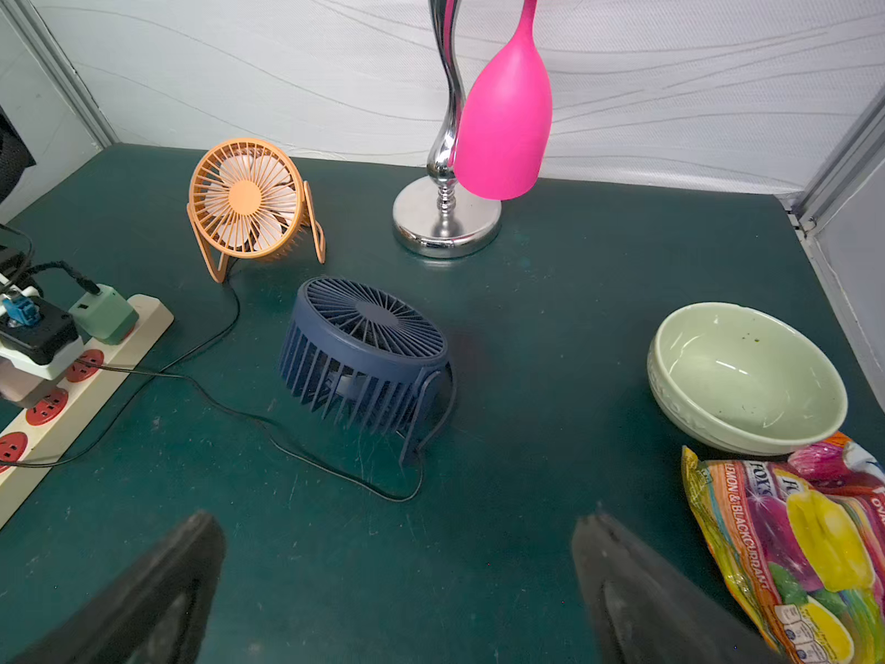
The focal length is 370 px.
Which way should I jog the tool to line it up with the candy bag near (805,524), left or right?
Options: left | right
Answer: right
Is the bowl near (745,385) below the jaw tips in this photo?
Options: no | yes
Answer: no
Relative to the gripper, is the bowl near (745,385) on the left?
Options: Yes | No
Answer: No
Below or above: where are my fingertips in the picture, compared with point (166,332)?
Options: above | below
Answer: below
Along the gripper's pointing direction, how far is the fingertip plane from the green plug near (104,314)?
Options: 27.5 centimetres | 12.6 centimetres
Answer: 27.5 centimetres
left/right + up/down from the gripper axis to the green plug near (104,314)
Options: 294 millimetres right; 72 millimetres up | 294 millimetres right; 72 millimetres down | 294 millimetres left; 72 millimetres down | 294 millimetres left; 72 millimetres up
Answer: 294 millimetres left; 72 millimetres down
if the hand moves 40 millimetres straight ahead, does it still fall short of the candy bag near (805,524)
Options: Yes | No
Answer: Yes
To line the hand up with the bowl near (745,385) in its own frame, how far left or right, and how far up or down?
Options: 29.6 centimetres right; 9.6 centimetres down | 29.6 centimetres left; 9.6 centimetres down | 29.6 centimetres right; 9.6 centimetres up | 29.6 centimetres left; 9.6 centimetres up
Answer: 29.6 centimetres right; 9.6 centimetres down
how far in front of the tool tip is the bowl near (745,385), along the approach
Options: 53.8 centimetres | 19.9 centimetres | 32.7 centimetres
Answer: 19.9 centimetres
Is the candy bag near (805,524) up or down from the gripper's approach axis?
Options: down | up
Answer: down
